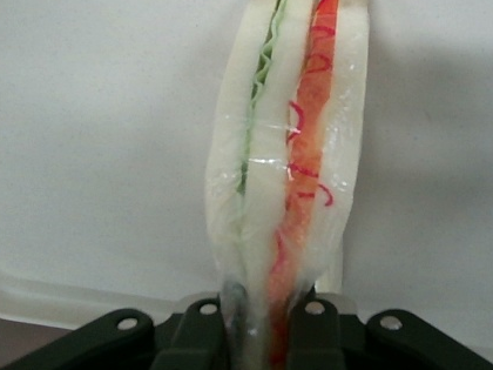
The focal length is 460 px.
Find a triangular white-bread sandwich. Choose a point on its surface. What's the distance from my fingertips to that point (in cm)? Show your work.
Where the fingertips would meet: at (275, 273), depth ~ 16.3 cm
Triangular white-bread sandwich: at (289, 114), depth ~ 14.9 cm
Forward = object depth - fingertip depth = 14.9 - 16.3 = -1.4 cm
Right of the fingertips ~ 0.6 cm
Down from the fingertips ~ -5.7 cm
Distance = sqrt(forward**2 + right**2 + down**2) = sqrt((-1.4)**2 + 0.6**2 + (-5.7)**2) = 5.9 cm
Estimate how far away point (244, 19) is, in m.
0.177
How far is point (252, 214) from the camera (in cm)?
13.3
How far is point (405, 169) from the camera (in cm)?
20.7
